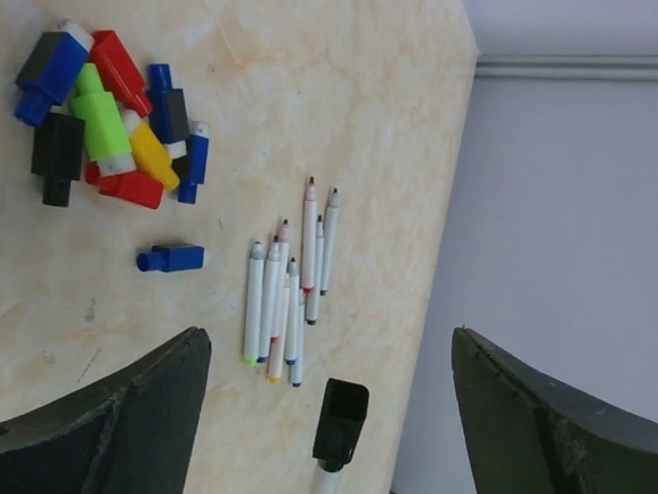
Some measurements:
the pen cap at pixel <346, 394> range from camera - 14.2 cm
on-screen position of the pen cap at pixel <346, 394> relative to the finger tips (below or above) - Below
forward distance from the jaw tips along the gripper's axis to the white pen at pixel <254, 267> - 12.6 cm
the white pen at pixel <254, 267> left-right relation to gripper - Left
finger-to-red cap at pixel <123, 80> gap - 13.3 cm
